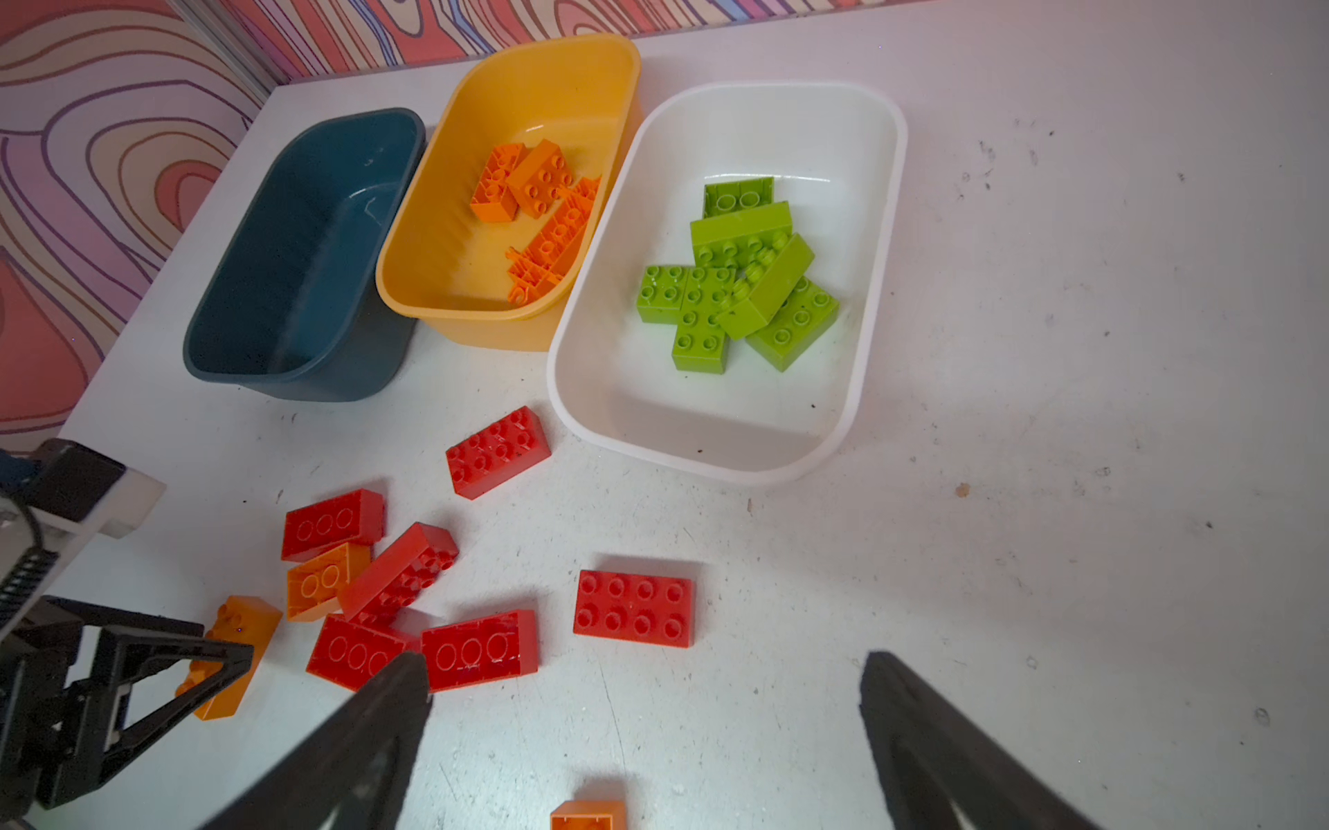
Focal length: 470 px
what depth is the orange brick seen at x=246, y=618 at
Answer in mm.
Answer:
309
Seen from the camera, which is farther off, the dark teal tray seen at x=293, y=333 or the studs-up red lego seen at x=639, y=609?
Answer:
dark teal tray
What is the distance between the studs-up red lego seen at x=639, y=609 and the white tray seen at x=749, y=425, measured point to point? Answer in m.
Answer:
0.119
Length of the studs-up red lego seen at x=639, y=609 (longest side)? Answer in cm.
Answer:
6.4
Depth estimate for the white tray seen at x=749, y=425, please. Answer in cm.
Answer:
28.5
